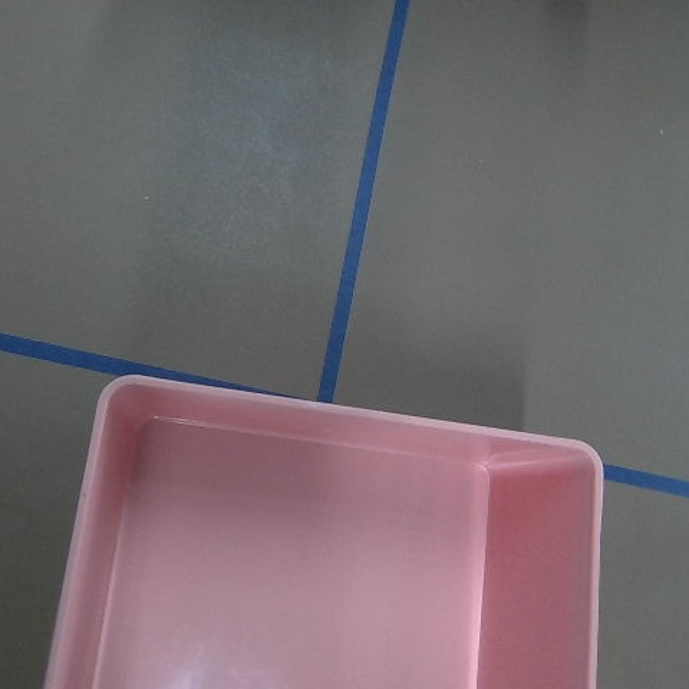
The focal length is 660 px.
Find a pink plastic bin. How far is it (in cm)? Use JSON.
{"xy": [267, 541], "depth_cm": 39.3}
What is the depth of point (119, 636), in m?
0.372
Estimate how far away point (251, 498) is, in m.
0.396
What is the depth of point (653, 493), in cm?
43.9
